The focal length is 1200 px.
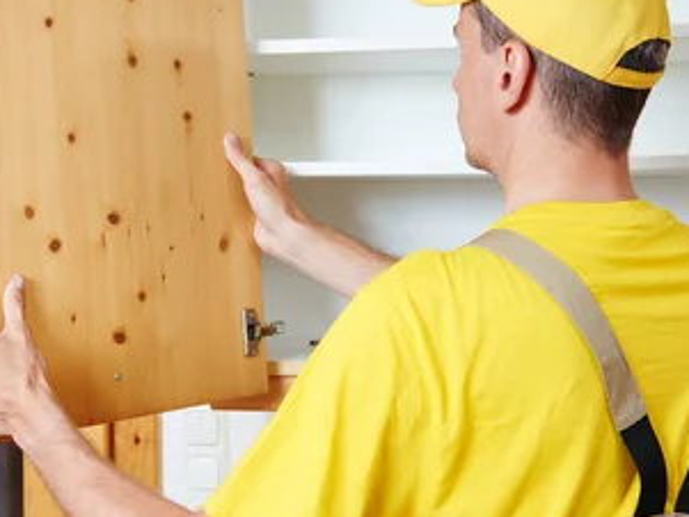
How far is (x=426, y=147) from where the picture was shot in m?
1.92

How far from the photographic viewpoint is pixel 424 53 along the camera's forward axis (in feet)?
5.54

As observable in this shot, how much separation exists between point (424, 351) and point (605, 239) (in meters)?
0.21

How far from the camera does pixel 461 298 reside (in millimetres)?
987

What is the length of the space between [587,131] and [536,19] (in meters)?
0.11

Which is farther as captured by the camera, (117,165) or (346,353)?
(117,165)

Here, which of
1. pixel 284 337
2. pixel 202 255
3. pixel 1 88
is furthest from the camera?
pixel 284 337

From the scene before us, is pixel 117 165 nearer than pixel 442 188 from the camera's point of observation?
Yes

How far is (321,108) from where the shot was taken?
192 cm

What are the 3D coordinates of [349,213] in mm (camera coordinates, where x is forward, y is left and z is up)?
(1905, -6, 71)

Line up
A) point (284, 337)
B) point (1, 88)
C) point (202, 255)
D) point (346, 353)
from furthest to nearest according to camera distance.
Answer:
point (284, 337)
point (202, 255)
point (1, 88)
point (346, 353)

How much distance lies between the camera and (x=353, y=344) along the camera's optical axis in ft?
3.20

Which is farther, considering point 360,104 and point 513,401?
point 360,104

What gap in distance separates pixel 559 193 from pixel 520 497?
27 cm

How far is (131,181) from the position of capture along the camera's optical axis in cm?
133

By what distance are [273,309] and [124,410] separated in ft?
2.12

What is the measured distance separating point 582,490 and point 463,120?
0.37 meters

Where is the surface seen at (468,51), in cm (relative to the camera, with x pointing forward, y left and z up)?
(119, -12, 20)

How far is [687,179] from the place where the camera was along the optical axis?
1.89m

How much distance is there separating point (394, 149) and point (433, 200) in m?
0.10

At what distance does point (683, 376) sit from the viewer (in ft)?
3.58

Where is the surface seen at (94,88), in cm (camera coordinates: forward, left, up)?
(130, 27, 19)

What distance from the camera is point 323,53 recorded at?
65.0 inches
